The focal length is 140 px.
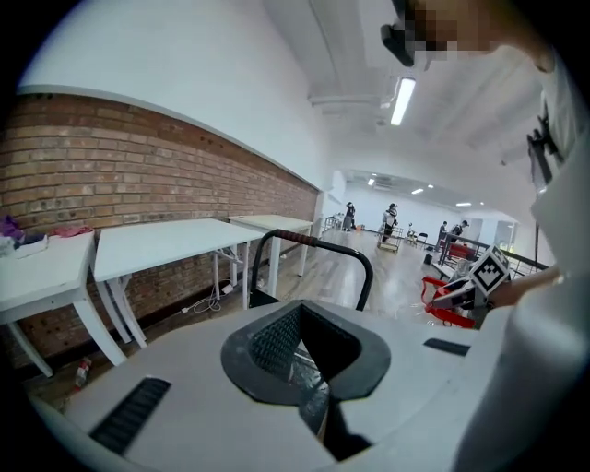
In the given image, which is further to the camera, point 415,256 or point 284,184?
point 415,256

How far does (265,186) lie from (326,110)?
2.314 m

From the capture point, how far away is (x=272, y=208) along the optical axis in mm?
1882

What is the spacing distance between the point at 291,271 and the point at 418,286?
213.2cm

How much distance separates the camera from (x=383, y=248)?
4.115 meters

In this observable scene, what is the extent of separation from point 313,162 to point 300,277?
6.947 ft

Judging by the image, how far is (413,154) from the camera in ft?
8.240

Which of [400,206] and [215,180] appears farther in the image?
[400,206]

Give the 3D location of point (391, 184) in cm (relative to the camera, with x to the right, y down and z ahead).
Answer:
(356.4, -189.1, 452.7)

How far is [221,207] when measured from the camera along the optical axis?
1.143 m

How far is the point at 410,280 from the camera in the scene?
2.022m

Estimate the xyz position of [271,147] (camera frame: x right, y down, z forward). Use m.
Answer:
(-0.273, -0.942, 1.340)

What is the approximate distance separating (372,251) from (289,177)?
3.056m

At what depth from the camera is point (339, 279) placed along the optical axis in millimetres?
1887

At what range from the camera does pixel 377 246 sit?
4.296 m

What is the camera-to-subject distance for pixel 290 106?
1398 millimetres

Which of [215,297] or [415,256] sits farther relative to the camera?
[415,256]

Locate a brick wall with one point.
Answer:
(138, 156)
